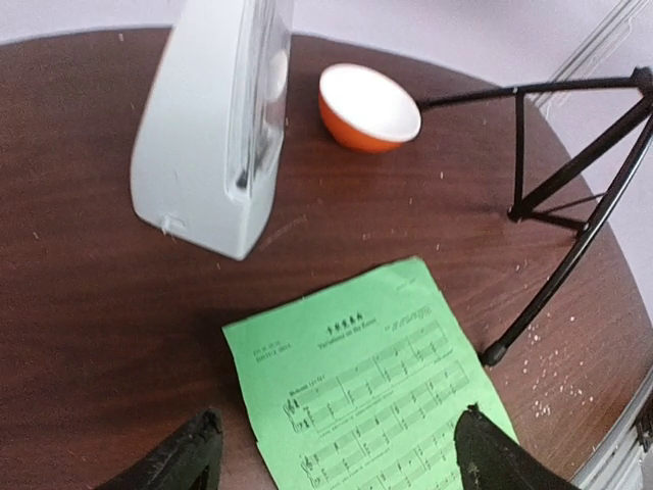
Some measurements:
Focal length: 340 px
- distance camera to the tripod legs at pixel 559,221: 301 mm
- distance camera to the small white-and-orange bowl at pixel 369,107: 377 mm
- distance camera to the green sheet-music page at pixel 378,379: 259 mm
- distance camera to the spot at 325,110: 318 mm
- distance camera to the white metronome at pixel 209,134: 173 mm
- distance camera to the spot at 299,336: 252 mm
